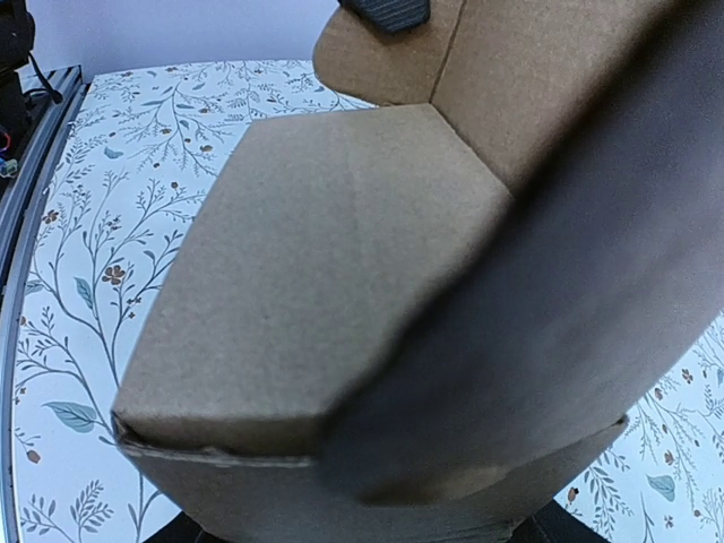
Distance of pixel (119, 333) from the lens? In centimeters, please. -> I'd estimate 18.5 centimeters.
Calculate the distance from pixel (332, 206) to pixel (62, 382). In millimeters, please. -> Close to 194 millimeters.
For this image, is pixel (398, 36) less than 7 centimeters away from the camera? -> Nope.
